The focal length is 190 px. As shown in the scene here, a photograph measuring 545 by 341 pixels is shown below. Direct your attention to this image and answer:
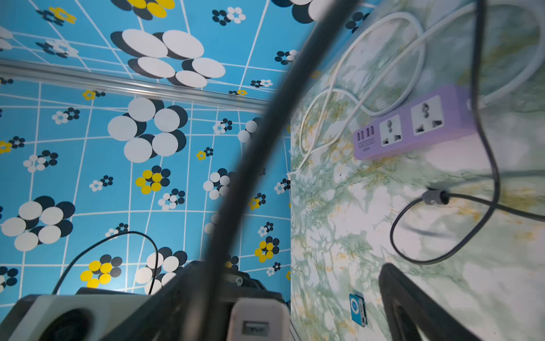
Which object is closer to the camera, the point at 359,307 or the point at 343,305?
the point at 359,307

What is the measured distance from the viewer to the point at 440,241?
218 mm

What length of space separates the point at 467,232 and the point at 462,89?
0.138 m

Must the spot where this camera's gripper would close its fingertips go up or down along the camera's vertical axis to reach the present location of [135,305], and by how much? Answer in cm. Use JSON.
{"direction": "down", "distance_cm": 4.4}

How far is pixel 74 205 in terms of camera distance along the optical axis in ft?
1.891

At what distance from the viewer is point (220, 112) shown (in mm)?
723

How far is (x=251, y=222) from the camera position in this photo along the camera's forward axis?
0.711 meters

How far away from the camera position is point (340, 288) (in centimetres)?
38.5

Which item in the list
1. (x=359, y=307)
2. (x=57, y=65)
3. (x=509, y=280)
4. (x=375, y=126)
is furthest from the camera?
(x=57, y=65)

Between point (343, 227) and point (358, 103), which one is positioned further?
point (343, 227)

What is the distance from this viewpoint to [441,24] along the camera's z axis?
224 millimetres

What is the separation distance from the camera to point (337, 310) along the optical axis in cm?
39.3

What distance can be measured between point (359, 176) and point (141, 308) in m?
0.338

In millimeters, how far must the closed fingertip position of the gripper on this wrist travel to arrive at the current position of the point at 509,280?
214

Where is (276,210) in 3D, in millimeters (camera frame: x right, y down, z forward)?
(-23, 159, 742)

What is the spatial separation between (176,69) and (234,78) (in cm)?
17.4

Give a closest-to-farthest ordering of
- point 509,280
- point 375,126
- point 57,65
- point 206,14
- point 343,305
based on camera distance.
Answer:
1. point 509,280
2. point 375,126
3. point 343,305
4. point 206,14
5. point 57,65

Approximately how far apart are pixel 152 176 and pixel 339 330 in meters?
0.672

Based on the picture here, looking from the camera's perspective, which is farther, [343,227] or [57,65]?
[57,65]

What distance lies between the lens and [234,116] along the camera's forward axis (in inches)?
28.98

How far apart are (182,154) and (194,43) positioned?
34.1 centimetres

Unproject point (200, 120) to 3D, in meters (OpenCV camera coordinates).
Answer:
(-0.303, -0.159, 0.700)

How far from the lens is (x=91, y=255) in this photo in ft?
1.906

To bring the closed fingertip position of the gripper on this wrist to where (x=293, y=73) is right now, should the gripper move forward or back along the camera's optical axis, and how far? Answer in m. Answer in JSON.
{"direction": "back", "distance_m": 0.031}

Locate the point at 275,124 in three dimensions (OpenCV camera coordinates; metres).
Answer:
(-0.002, -0.013, 0.063)

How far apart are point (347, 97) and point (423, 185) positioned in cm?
21.7

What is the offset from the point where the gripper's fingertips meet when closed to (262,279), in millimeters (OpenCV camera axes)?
(-76, 338, 608)
